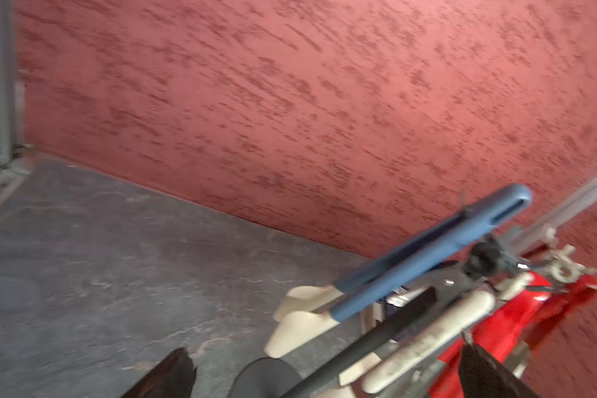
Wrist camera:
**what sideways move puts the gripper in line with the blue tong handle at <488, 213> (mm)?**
109 millimeters to the right

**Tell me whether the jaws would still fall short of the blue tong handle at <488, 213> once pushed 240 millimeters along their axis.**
no

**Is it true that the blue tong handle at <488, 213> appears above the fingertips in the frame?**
yes

